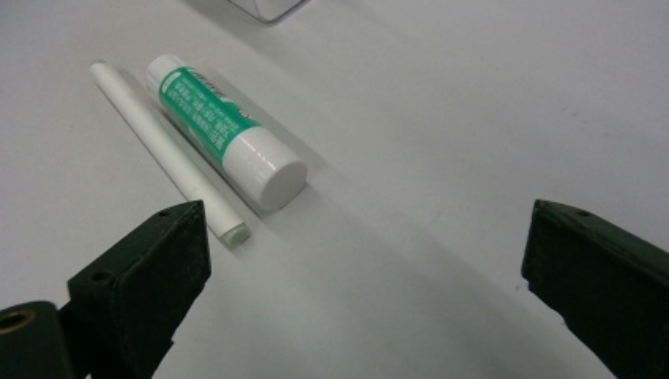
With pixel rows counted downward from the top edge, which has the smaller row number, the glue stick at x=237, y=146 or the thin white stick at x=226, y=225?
The glue stick

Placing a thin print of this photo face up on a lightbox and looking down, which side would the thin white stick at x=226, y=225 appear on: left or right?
Left

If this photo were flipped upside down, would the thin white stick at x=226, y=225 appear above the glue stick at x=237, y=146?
Yes

